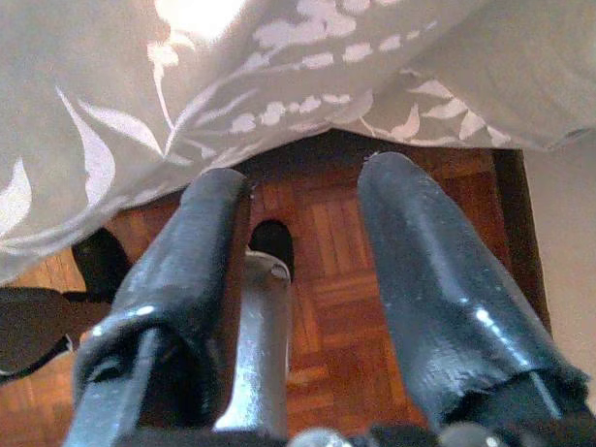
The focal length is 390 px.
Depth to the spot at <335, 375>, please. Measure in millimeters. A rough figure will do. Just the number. 723
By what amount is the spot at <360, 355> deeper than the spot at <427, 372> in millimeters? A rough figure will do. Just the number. 654
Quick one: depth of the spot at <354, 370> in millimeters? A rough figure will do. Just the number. 722
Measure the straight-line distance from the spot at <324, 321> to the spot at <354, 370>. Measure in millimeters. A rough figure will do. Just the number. 113
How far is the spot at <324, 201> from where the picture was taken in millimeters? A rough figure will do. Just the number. 676
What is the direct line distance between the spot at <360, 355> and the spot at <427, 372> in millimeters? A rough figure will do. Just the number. 696
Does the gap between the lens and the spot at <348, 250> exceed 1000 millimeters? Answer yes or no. no
